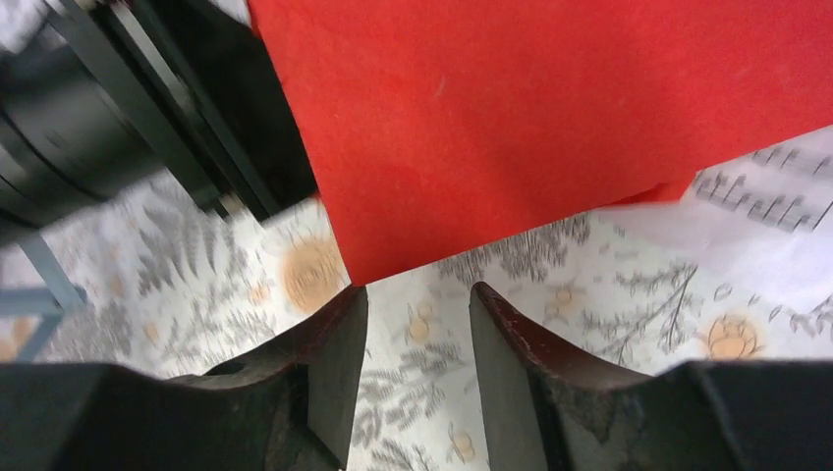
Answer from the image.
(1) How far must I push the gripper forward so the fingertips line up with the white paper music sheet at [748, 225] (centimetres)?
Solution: 3.4 cm from the fingertips.
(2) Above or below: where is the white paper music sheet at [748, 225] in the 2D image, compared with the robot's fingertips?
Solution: In the 2D image, the white paper music sheet at [748, 225] is above the robot's fingertips.
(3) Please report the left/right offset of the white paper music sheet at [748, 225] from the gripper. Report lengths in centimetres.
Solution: It's 13.5 cm right.
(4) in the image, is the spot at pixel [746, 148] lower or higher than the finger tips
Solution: The spot at pixel [746, 148] is higher in the image.
